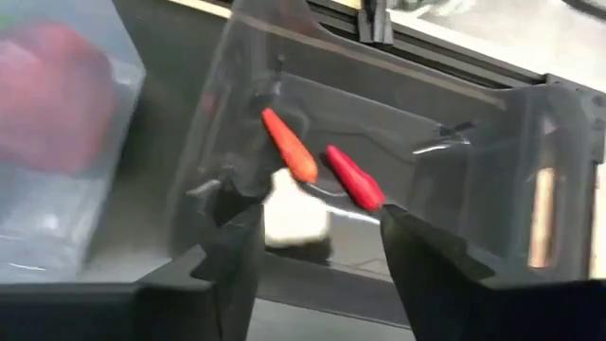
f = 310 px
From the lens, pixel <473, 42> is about 0.251 m away.
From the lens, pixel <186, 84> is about 0.214 m away.
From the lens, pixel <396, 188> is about 0.228 m away.
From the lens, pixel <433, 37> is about 0.232 m away.
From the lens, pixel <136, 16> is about 0.214 m away.
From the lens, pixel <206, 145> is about 0.149 m away.
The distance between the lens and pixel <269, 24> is 0.164 m.
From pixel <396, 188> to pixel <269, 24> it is 0.141 m.
